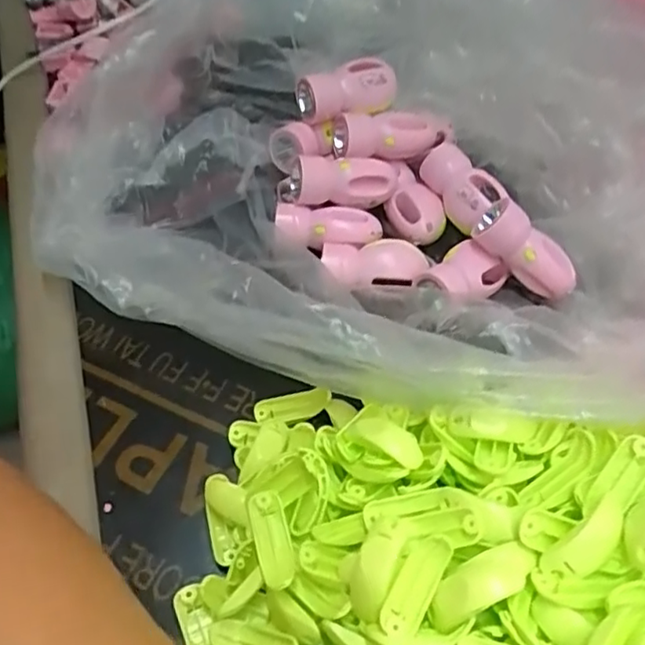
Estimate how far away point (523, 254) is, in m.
0.35
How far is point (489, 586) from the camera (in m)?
0.24
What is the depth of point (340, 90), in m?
0.39
